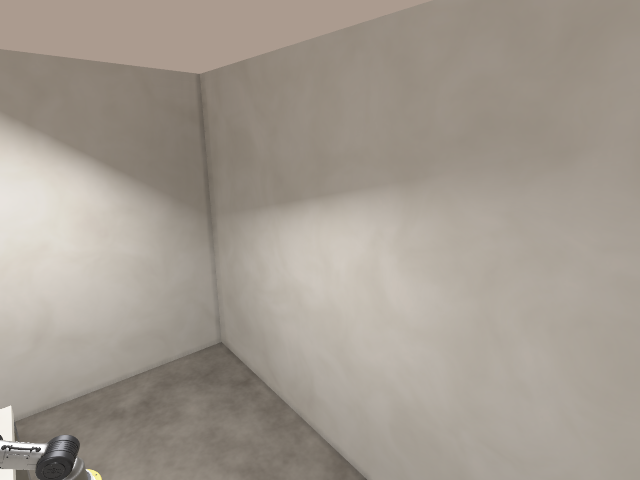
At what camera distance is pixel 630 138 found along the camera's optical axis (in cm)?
92.9

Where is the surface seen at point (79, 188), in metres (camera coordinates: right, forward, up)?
(-1.652, 2.408, 0.354)

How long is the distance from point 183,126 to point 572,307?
2.737 metres

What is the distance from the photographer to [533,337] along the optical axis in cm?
120.5

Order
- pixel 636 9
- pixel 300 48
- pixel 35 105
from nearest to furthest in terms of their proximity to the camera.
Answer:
1. pixel 636 9
2. pixel 300 48
3. pixel 35 105

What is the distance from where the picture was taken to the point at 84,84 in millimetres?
2304

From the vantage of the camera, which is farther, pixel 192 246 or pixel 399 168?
pixel 192 246

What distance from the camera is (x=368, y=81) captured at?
1541 millimetres

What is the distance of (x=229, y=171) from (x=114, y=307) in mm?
1383

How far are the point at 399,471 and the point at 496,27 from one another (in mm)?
2026

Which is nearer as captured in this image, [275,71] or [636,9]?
[636,9]

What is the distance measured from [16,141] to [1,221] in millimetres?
504

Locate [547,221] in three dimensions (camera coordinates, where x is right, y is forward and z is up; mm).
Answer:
(720, 1111, 59)

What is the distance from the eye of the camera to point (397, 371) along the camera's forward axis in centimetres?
171.8

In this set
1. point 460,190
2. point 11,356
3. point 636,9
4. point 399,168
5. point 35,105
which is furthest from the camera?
point 11,356

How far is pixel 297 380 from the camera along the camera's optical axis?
246.0 centimetres

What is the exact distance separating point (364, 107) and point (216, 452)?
2222 mm

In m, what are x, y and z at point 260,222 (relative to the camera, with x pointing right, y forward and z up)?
(-0.417, 2.460, 0.123)

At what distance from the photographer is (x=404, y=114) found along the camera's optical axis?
1.433 meters

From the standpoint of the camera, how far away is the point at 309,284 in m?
2.147

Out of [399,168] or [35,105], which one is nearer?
[399,168]

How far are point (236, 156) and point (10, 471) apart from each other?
6.569ft

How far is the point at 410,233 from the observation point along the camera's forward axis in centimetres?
151.5
